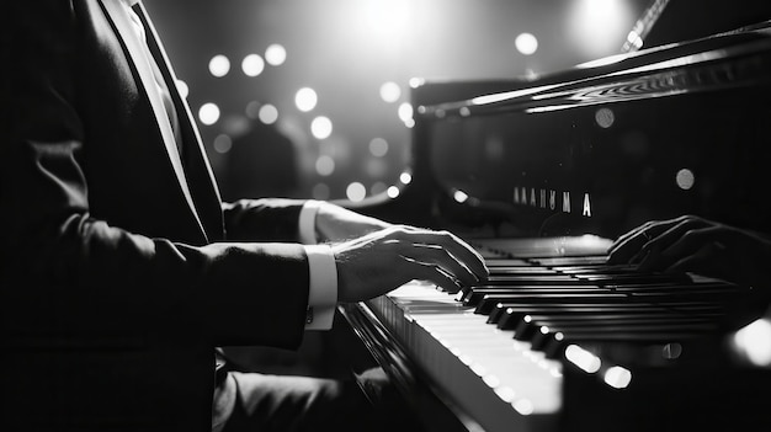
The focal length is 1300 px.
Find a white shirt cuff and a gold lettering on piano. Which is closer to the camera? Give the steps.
White shirt cuff: pixel (322, 287), depth ≈ 120.6 cm
Gold lettering on piano: pixel (549, 200), depth ≈ 144.7 cm
Depths: 120.6 < 144.7
Closer: white shirt cuff
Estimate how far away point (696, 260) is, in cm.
112.9
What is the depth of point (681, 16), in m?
1.59
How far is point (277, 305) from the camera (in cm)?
119.3
